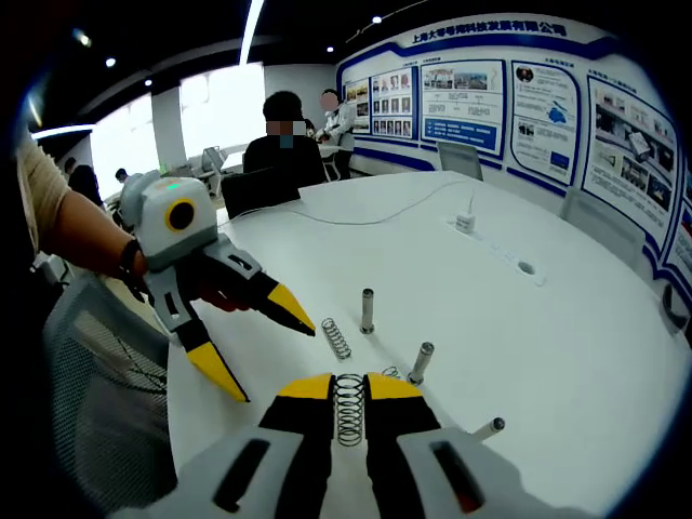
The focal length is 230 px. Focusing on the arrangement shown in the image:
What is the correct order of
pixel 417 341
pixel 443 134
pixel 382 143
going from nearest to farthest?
pixel 417 341 < pixel 443 134 < pixel 382 143

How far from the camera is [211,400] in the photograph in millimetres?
176

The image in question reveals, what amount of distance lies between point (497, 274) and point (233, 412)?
42.7cm

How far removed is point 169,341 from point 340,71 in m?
5.25

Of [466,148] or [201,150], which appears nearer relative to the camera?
[466,148]

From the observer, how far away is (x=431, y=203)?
60.5cm

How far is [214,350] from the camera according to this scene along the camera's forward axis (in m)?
0.13

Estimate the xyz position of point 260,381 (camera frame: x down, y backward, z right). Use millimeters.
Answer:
(118, -203, -94)

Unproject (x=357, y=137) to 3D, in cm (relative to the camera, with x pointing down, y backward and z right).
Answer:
(-247.2, -384.5, 13.7)

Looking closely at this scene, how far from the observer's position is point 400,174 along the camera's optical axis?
914 millimetres

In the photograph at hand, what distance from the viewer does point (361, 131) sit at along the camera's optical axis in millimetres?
3646

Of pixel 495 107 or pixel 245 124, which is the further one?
pixel 245 124

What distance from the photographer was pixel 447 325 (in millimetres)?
257

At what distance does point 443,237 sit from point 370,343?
299 millimetres

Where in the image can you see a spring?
(349, 416)

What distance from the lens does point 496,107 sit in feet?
4.64

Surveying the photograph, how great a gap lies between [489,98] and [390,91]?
1653 mm

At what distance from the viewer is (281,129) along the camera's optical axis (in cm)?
93.9
